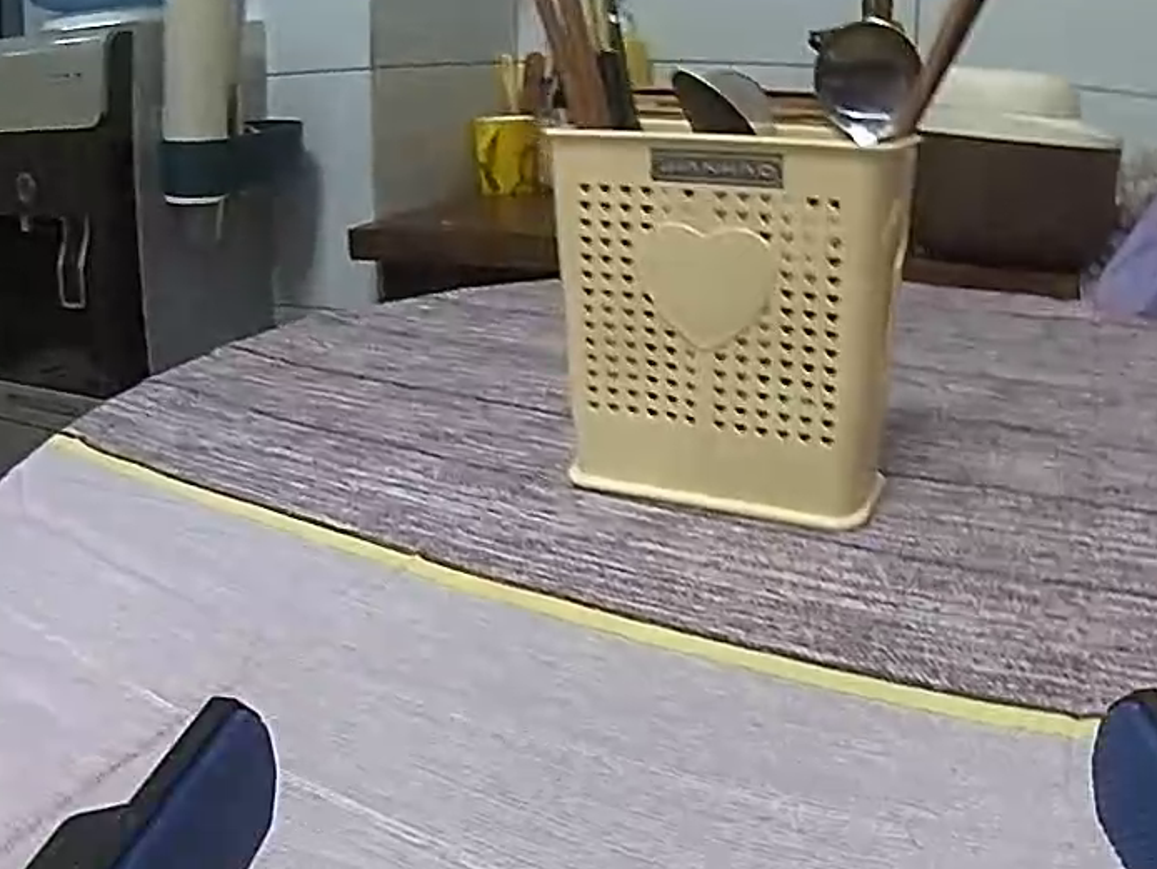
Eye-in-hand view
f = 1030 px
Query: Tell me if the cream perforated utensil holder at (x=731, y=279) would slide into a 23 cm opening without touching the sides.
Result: yes
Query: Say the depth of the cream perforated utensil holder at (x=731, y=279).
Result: I'd say 15.4 in.
